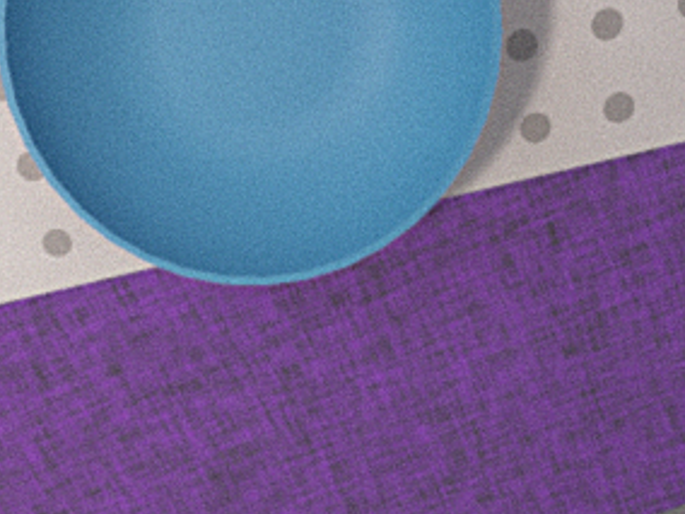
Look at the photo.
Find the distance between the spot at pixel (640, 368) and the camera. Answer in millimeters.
483 mm
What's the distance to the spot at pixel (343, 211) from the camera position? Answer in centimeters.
43.1 cm
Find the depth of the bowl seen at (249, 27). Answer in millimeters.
426 mm
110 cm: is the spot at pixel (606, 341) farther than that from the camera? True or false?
false
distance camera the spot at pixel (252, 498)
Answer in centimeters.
49.4 cm
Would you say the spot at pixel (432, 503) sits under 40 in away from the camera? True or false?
true
